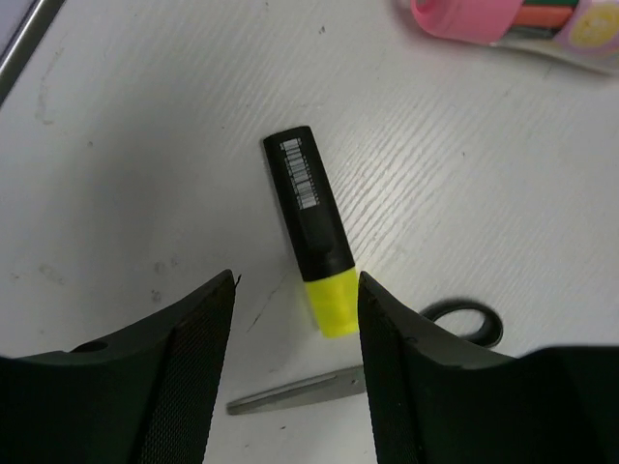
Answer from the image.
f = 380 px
<question>How long is the yellow highlighter, measured along its longest visible side? I need it in centimeters. No need to be exact. Tell me briefly.</question>
<answer>Looks like 10 cm.</answer>
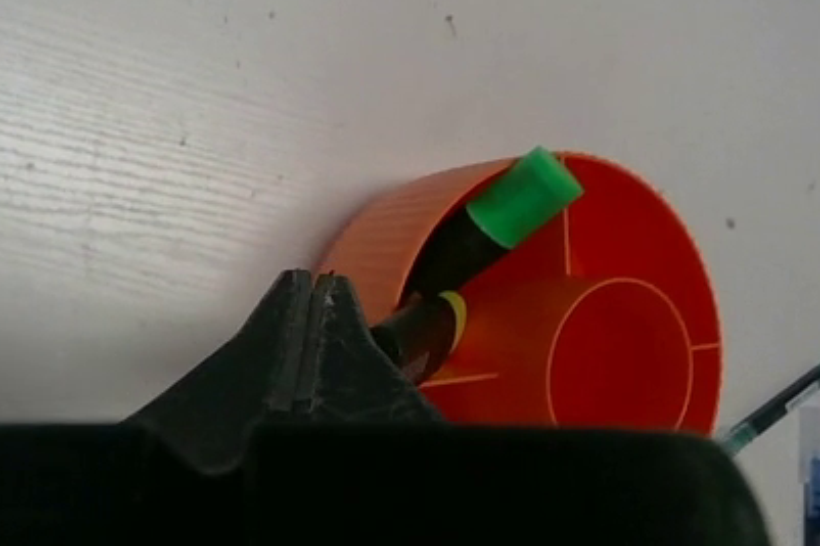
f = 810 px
<question>How long is the green marker seen at (538, 187), measured along its longest visible side? I need it in centimeters. No need to be exact. Tell me briefly.</question>
<answer>Looks like 7 cm.</answer>
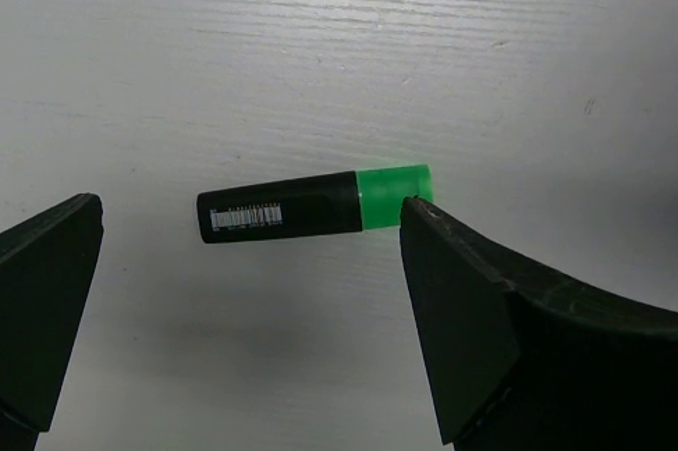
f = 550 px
<question>How long is the black-bodied green-capped marker, measured along its longest visible side? I need it in centimeters. No need to be exact. Tell me briefly.</question>
<answer>Looks like 10 cm.</answer>
